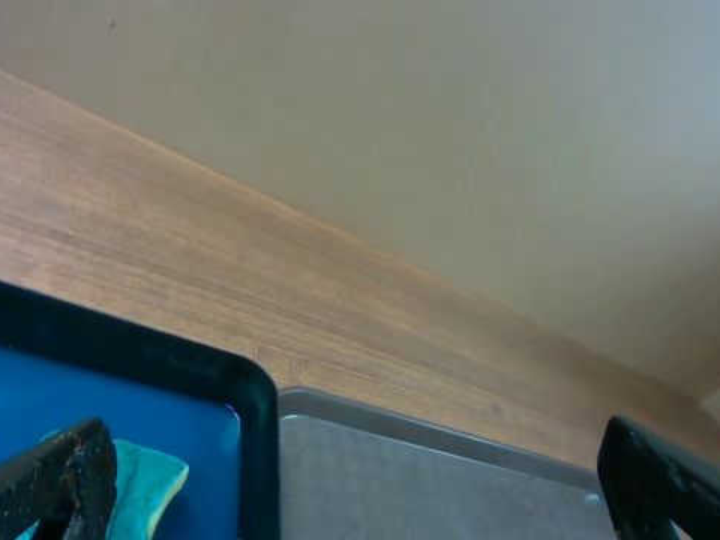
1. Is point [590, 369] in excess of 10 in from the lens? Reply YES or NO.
YES
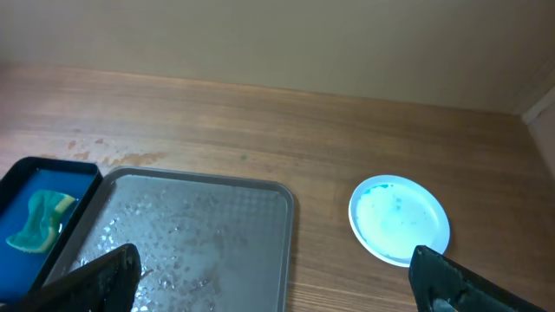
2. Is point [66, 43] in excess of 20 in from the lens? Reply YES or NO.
YES
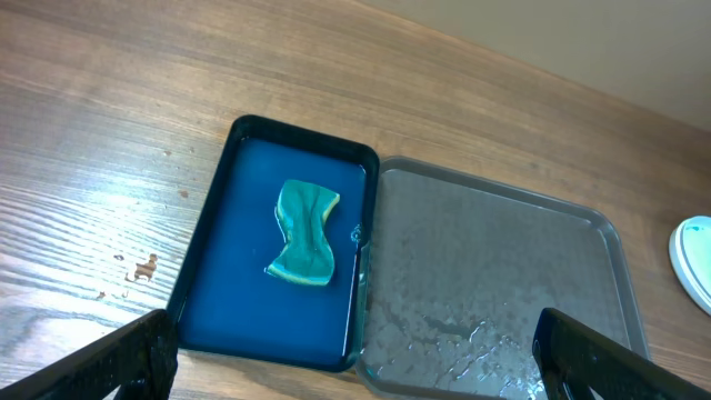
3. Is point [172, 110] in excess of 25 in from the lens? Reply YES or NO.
NO
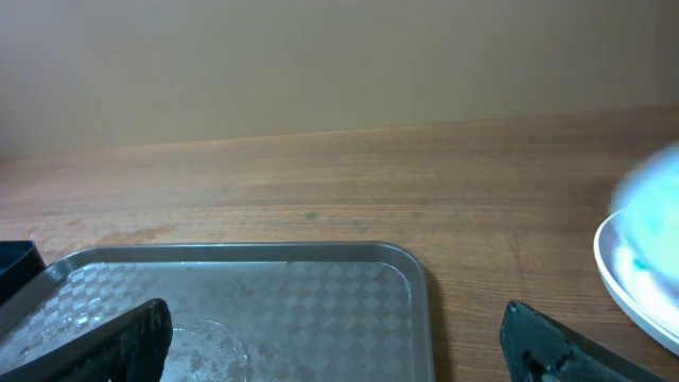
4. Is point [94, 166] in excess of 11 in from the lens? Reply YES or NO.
YES
